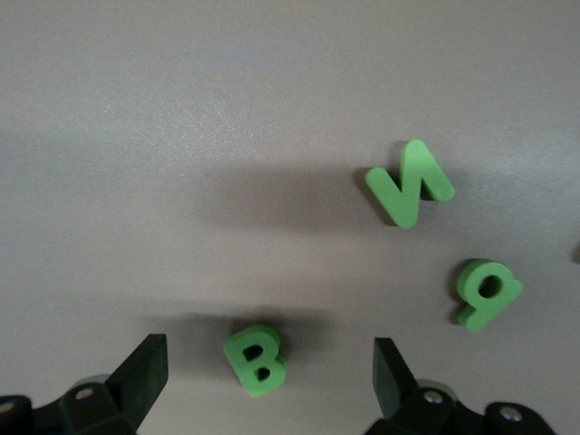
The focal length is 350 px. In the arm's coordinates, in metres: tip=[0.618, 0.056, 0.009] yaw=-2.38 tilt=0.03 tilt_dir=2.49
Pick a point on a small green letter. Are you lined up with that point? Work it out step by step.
Small green letter: pixel (252, 349)
Where the gripper would land: (271, 351)
Error right in the image ~ -0.010 m
Error up in the image ~ -0.002 m
Image right, in the arm's axes = (cos(yaw), sin(yaw)) = (cos(-2.38), sin(-2.38)) = (-0.724, -0.690)
Image up, in the arm's axes = (-sin(yaw), cos(yaw)) = (0.690, -0.724)
Move = error right * image right + error up * image up = -0.010 * (-0.724, -0.690) + (-0.002) * (0.690, -0.724) = (0.006, 0.008) m
Goal = tip + move = (0.618, 0.056) + (0.006, 0.008) = (0.624, 0.064) m
Distance to move = sqrt(0.006**2 + 0.008**2) = 0.010 m
Lined up (within 0.02 m)? 0.010 < 0.02, so yes
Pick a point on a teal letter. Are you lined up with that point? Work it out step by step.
Teal letter: pixel (420, 167)
Where the gripper would land: (271, 351)
Error right in the image ~ 0.069 m
Error up in the image ~ 0.085 m
Image right, in the arm's axes = (cos(yaw), sin(yaw)) = (cos(-2.38), sin(-2.38)) = (-0.724, -0.690)
Image up, in the arm's axes = (-sin(yaw), cos(yaw)) = (0.690, -0.724)
Move = error right * image right + error up * image up = 0.069 * (-0.724, -0.690) + 0.085 * (0.690, -0.724) = (0.009, -0.109) m
Goal = tip + move = (0.618, 0.056) + (0.009, -0.109) = (0.627, -0.053) m
Distance to move = sqrt(0.009**2 + (-0.109)**2) = 0.109 m
Lined up (within 0.02 m)? 0.109 >= 0.02, so no
